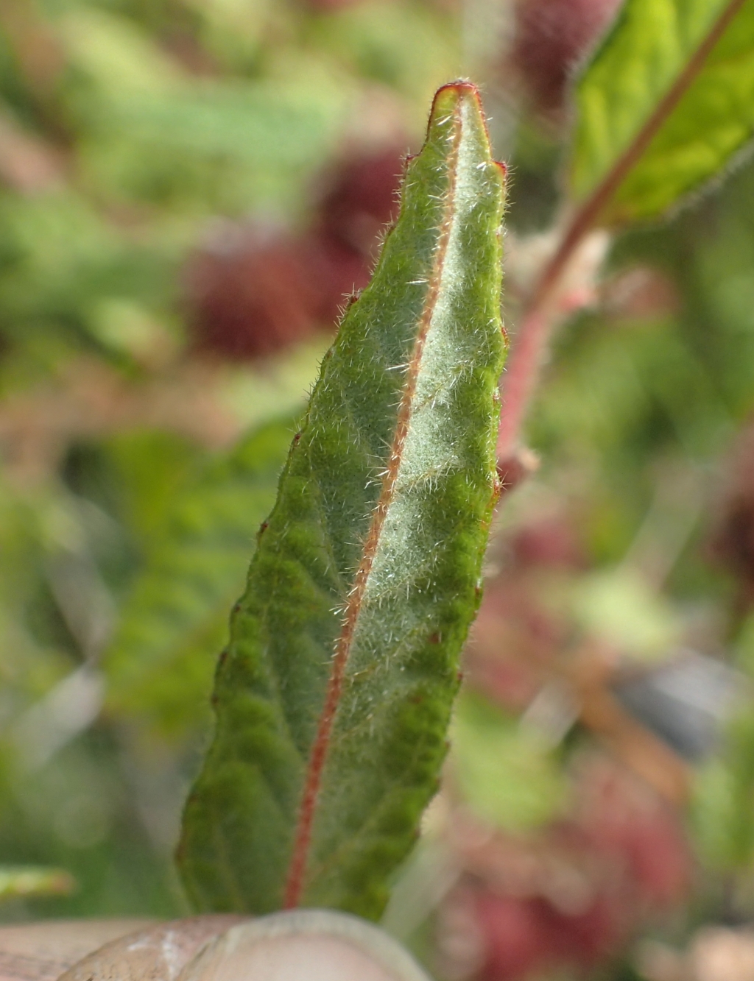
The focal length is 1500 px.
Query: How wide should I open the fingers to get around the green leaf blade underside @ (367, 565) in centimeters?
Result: around 1 cm
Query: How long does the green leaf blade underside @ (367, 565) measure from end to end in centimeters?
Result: around 4 cm
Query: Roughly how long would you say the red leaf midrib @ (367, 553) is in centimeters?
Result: around 4 cm
